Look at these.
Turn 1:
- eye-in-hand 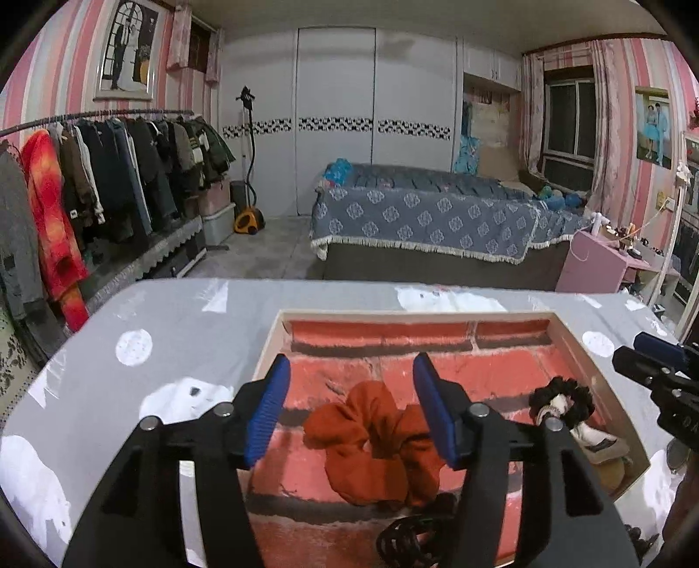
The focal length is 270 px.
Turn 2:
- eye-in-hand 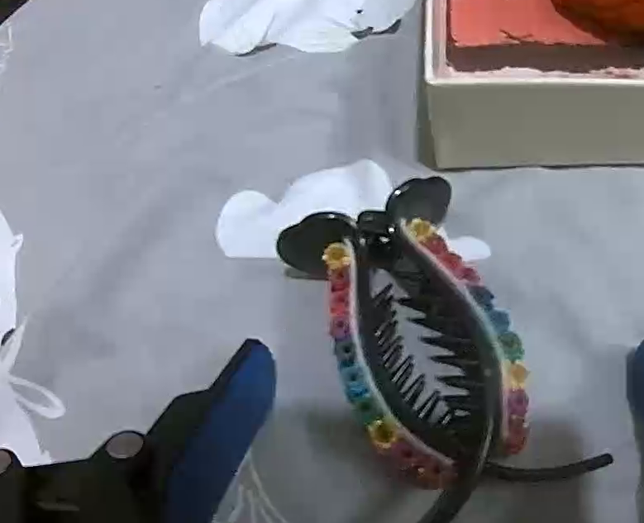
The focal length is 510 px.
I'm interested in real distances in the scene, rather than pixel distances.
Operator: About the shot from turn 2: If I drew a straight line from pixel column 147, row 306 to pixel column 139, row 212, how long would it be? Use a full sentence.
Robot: The segment joining pixel column 147, row 306 and pixel column 139, row 212 has a length of 0.04 m.
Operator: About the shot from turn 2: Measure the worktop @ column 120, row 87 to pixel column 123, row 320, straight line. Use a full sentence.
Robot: The worktop @ column 120, row 87 and pixel column 123, row 320 are 0.12 m apart.
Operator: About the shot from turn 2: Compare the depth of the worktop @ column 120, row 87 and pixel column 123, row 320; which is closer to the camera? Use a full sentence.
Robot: Between the worktop @ column 120, row 87 and pixel column 123, row 320, the one that comes first in depth is pixel column 123, row 320.
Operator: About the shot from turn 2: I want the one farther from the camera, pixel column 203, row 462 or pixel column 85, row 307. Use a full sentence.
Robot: Of pixel column 203, row 462 and pixel column 85, row 307, the camera is farther from pixel column 85, row 307.
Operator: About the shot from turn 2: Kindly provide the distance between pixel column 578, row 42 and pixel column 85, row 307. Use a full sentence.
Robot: Pixel column 85, row 307 lies at a distance from pixel column 578, row 42 of about 0.20 m.
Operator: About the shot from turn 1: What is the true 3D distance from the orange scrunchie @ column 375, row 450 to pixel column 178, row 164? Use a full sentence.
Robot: The distance separating the orange scrunchie @ column 375, row 450 and pixel column 178, row 164 is roughly 2.03 m.
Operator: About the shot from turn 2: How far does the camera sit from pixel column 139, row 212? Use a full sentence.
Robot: The camera sees pixel column 139, row 212 at a depth of 0.17 m.
